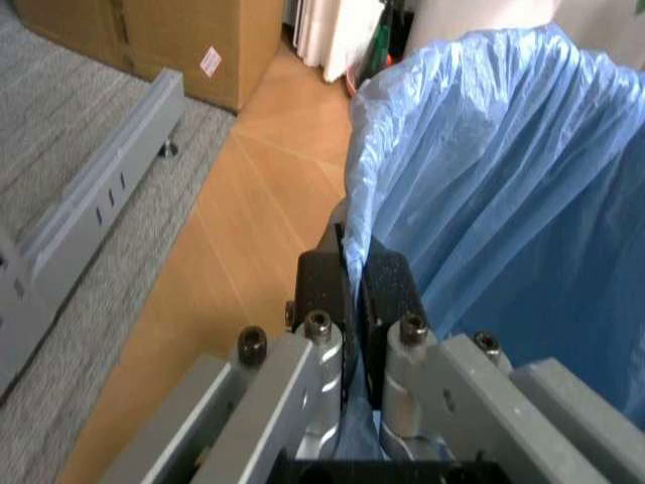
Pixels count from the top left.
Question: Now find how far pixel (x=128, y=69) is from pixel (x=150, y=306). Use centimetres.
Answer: Just about 49.6 cm.

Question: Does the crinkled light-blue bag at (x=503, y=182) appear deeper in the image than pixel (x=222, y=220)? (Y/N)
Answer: N

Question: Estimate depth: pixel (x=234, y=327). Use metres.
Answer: The depth is 0.487 m.

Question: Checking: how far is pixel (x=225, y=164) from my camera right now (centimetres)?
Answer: Pixel (x=225, y=164) sits about 67.2 cm away.

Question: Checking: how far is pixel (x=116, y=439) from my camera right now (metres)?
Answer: Depth: 0.385 m.

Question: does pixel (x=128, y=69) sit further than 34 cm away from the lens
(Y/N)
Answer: Y

